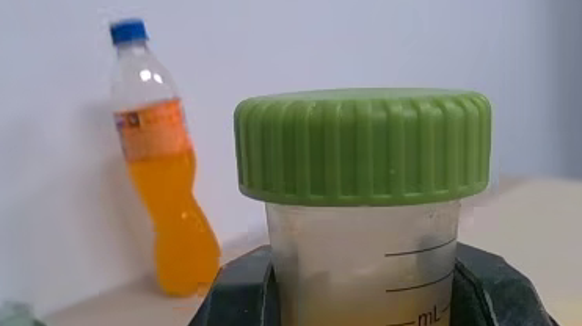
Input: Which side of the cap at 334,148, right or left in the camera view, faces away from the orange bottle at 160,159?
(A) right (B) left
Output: (A) right
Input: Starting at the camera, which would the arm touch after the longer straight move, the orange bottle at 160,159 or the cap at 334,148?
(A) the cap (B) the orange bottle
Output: (B) the orange bottle
